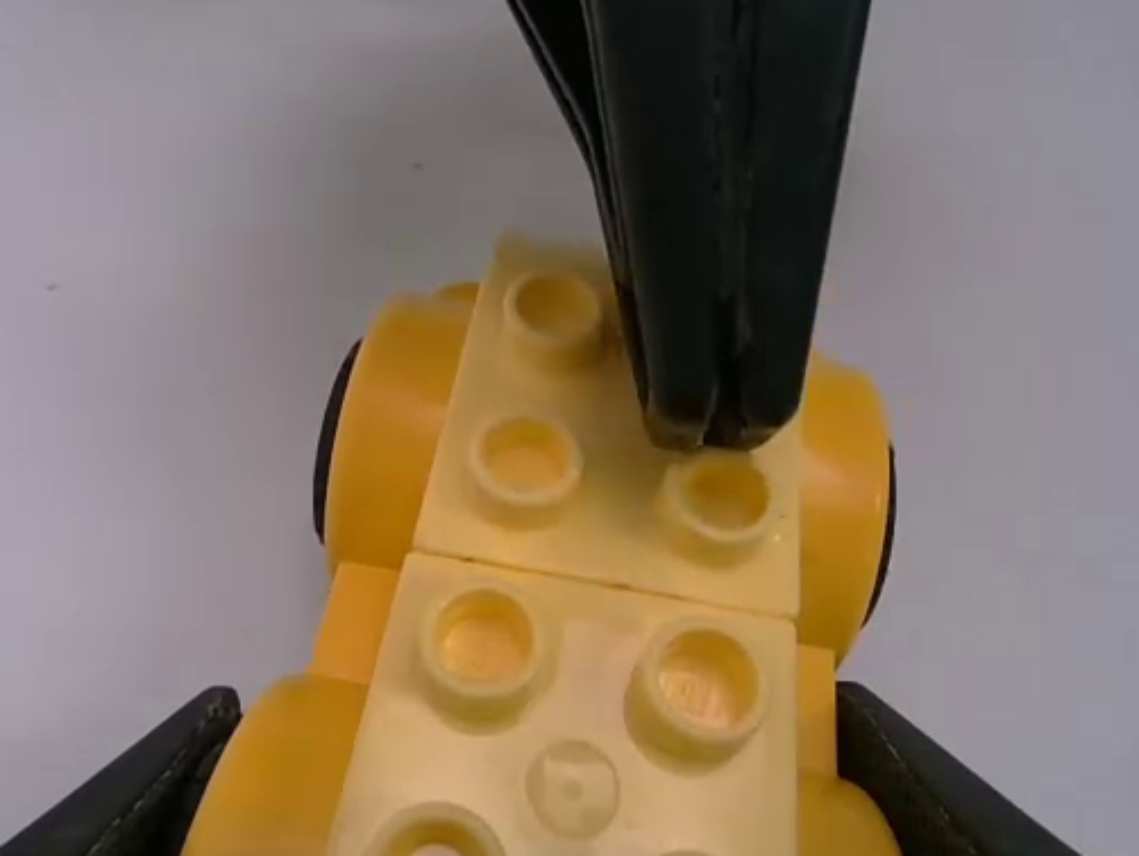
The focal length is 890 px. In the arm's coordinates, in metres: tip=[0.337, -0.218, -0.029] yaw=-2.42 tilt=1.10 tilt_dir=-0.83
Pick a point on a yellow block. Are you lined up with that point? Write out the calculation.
Yellow block: at (572, 770)
Going straight down, the gripper lands at: (518, 739)
Error right in the picture ≈ 0.006 m
Error up in the picture ≈ -0.012 m
Picture right, in the arm's axes = (cos(yaw), sin(yaw)) = (cos(-2.42), sin(-2.42)) = (-0.751, -0.661)
Picture up, in the arm's axes = (-sin(yaw), cos(yaw)) = (0.661, -0.751)
Move = error right · picture right + error up · picture up = 0.006 · (-0.751, -0.661) + (-0.012) · (0.661, -0.751) = (-0.012, 0.005) m
New position = tip + move = (0.337, -0.218) + (-0.012, 0.005) = (0.325, -0.213) m
Length of the move = √((-0.012)² + 0.005²) = 0.013 m
Lined up (within 0.02 m)? 0.013 < 0.02, so yes
